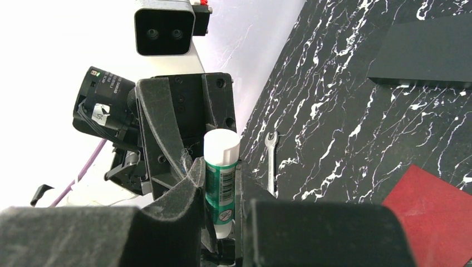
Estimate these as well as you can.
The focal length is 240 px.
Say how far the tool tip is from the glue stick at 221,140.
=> roughly 2.6 cm
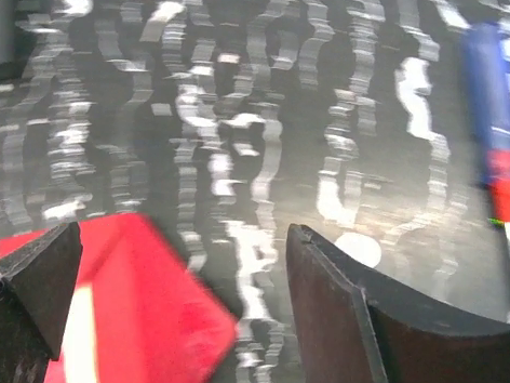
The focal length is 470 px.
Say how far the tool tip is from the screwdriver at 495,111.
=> roughly 21.4 cm
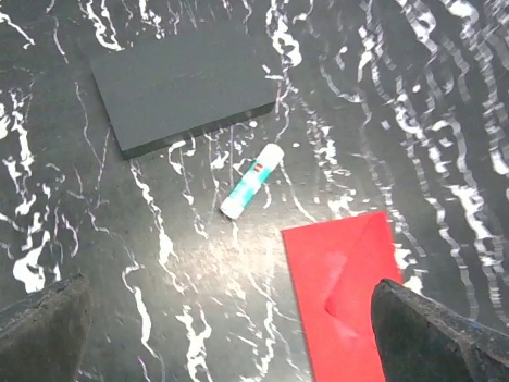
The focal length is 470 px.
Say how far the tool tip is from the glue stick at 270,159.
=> roughly 32.5 cm
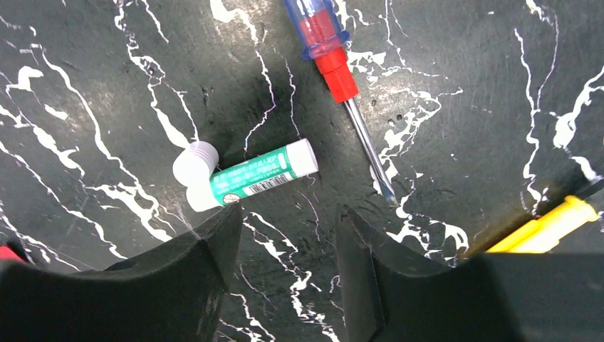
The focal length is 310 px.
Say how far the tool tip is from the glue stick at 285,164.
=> roughly 2.8 cm
